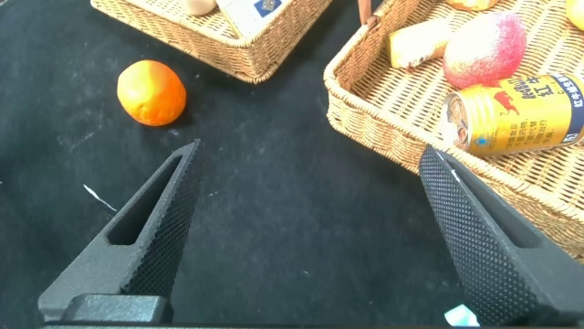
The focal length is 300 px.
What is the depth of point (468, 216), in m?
0.090
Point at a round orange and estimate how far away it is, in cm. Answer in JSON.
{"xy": [151, 88], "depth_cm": 32.5}
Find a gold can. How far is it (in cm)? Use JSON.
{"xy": [514, 114], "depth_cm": 23.5}
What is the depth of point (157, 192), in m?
0.094
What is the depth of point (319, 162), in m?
0.322
